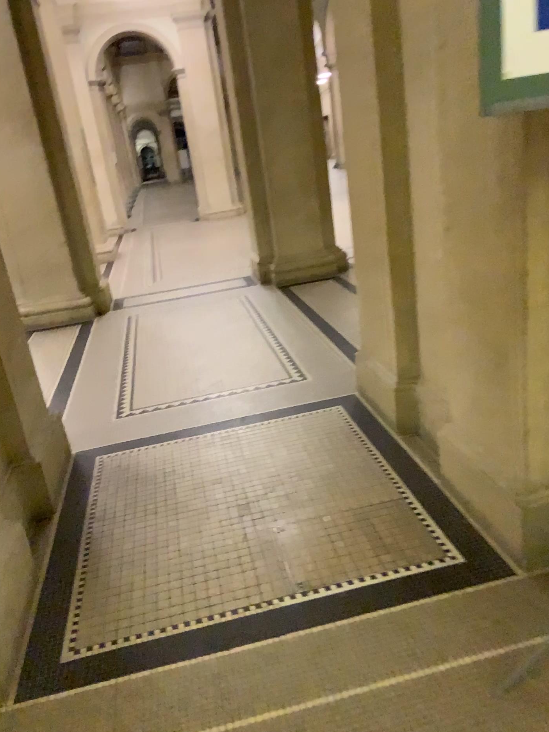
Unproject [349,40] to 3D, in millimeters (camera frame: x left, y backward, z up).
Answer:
(-333, -2744, 1443)

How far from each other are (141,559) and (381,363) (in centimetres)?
155

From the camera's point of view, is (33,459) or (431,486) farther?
(33,459)

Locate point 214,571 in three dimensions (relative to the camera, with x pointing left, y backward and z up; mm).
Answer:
(216, -2253, -742)

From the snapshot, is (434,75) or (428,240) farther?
(428,240)

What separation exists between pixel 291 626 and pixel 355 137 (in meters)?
2.08

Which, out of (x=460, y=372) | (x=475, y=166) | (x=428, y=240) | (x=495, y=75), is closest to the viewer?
(x=495, y=75)

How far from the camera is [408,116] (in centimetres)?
251

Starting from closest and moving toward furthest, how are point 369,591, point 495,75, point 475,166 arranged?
point 495,75 < point 475,166 < point 369,591

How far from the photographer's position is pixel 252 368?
13.9ft

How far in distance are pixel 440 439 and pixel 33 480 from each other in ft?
5.85

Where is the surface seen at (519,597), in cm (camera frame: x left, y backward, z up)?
(-76, -192, -72)

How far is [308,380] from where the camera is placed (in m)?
3.92

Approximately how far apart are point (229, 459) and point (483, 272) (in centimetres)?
160

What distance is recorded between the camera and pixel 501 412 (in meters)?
2.01

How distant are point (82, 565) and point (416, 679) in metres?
1.33

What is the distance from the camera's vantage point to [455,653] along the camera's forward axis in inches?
69.3

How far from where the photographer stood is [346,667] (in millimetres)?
1766

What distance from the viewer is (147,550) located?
7.96ft

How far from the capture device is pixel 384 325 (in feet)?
10.2

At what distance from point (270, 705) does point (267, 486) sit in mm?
1153

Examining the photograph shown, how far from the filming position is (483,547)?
85.1 inches

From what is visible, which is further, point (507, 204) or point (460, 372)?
point (460, 372)
